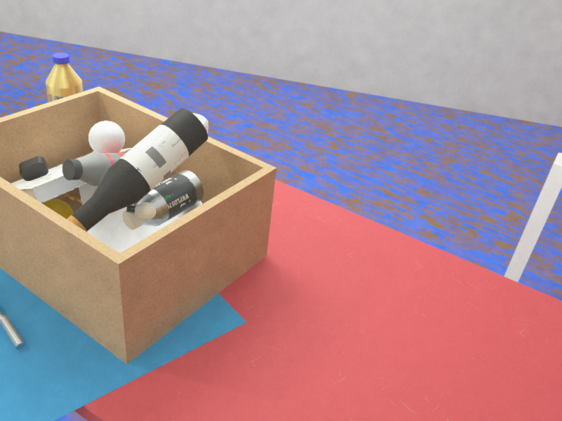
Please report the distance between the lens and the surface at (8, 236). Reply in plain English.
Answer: Roughly 0.771 m from the viewpoint.
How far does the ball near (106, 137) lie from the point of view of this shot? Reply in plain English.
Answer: I'd say 0.879 m.
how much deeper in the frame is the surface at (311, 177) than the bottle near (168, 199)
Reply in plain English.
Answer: 2.147 m more distance.
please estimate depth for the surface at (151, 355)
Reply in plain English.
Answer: It's 0.734 m away.
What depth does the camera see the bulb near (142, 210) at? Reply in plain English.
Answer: It's 0.766 m away.
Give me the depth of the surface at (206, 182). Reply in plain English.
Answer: That's 0.918 m.
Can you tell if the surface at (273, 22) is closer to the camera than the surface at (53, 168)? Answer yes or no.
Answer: No.
